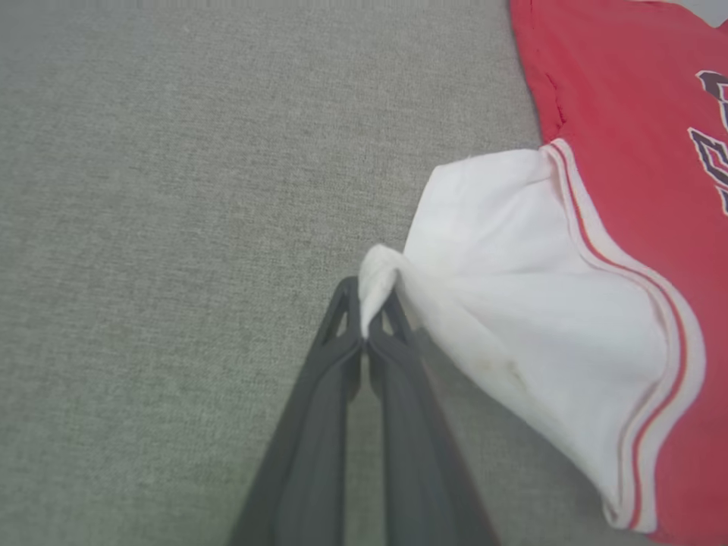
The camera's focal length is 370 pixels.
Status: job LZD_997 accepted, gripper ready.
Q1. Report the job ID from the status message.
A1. LZD_997

Q2. How far apart, point to point, are the white sleeve near (502,249) and the spot at (212,129)? Round it.
A2. Roughly 14 centimeters

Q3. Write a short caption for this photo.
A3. Gripper pinching a garment's sleeve

Q4. Could you figure out which of the spot at (4,87) and the spot at (45,250) is farther away?
A4. The spot at (4,87)

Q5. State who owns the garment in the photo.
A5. Can't tell from the photo.

Q6. Which is further into the scene, the spot at (505,476) or the spot at (199,110)?
A6. The spot at (199,110)

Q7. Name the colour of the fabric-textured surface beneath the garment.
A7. The surface beneath the garment is grey.

Q8. Let me check the distance from the spot at (189,525) to the spot at (4,87). Round it.
A8. Roughly 22 centimeters

